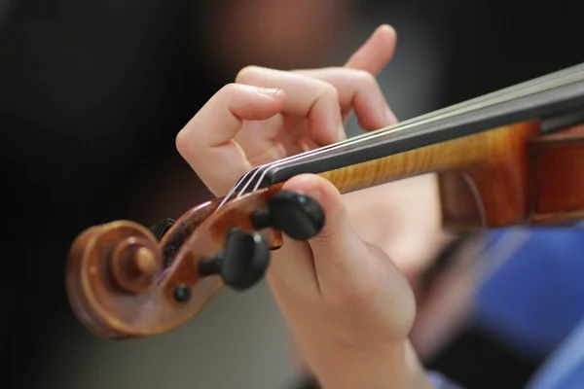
how long is the violin pegbox near (179, 262) actually, not in the image
110 mm.
Estimate how far the violin pegbox near (179, 262) lies from the black tuning peg near (291, 215) in the physical scene.
52 mm.
width check, the black tuning peg near (291, 215) vs 8 mm: is it wider
Yes or no?
Yes.
will need to grip the violin pegbox near (179, 262), how wide is it
37 mm.
